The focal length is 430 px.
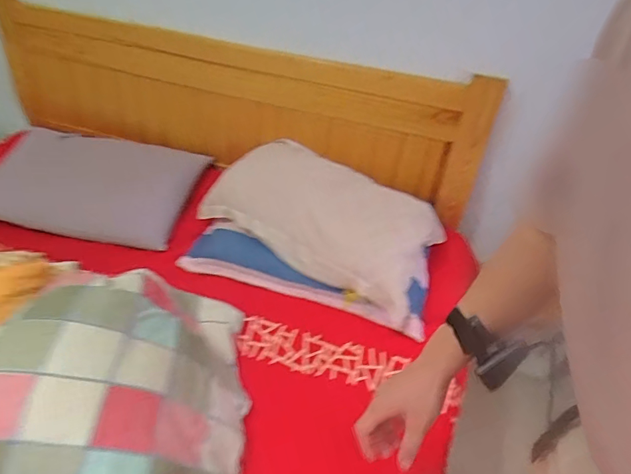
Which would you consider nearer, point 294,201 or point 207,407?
point 207,407

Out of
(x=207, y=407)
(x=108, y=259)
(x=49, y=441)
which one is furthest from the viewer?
(x=108, y=259)

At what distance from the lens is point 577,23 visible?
45.46 inches

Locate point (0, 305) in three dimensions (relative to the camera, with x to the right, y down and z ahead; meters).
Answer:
(-0.742, 0.161, 1.016)

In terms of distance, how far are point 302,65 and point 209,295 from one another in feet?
2.485

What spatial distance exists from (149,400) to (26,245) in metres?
0.846

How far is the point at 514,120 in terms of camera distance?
132.2 centimetres

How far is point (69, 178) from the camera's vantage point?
1476 mm

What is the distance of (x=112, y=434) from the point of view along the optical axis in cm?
71.9

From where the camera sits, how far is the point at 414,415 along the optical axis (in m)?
0.542

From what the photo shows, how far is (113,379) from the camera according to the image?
0.754m

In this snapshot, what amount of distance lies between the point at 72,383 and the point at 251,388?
1.364ft

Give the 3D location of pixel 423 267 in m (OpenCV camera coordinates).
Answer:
(0.307, 0.086, 1.218)

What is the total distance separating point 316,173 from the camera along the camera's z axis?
52.20 inches

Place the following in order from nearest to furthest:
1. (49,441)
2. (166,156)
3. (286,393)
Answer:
1. (49,441)
2. (286,393)
3. (166,156)

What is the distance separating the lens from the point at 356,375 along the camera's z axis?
1063 millimetres

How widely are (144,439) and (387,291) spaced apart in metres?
0.657

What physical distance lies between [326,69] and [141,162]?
0.722 m

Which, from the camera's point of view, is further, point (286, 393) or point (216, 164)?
point (216, 164)

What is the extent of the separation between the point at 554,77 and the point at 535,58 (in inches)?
4.87

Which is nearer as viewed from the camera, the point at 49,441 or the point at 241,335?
the point at 49,441

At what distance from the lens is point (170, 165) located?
1.566 metres

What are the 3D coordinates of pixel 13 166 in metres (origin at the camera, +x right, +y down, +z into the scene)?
(-0.979, -0.228, 1.397)
